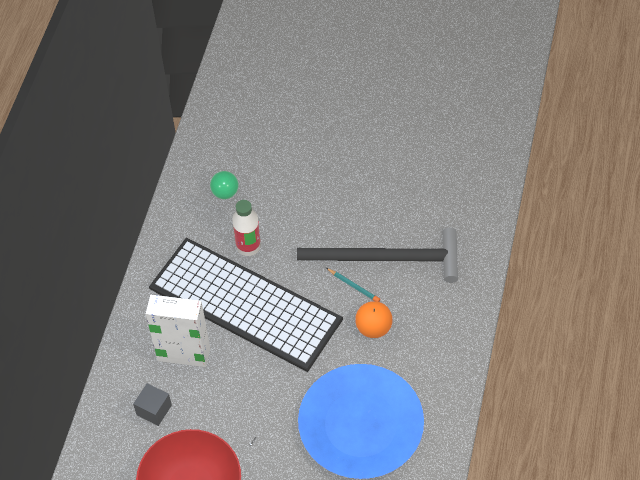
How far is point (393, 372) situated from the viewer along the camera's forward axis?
263.5 cm

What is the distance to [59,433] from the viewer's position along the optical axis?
340.1 cm

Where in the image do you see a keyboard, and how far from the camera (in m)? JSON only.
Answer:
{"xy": [248, 304], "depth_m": 2.724}

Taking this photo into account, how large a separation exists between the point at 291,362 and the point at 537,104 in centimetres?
78.8

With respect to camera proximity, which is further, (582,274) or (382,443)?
(582,274)

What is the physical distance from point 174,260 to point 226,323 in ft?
0.57

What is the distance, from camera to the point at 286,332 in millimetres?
2693

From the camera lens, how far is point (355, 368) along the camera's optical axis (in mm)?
2644

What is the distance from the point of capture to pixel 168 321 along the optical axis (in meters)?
2.54

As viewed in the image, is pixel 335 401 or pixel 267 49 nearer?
pixel 335 401

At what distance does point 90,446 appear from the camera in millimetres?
2592

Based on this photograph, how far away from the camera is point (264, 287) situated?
2743mm

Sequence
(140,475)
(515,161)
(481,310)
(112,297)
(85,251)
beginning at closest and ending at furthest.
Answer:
(140,475)
(481,310)
(515,161)
(85,251)
(112,297)

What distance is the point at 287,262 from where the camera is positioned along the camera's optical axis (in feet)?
9.16

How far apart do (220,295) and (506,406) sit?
42.90 inches

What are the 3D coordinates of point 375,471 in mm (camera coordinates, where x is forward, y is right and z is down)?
(2535, 98, 410)

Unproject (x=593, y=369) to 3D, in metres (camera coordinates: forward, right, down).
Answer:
(3.601, 0.689, 0.326)

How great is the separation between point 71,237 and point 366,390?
91.4cm

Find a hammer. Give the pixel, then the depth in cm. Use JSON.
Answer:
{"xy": [392, 254], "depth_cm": 276.8}
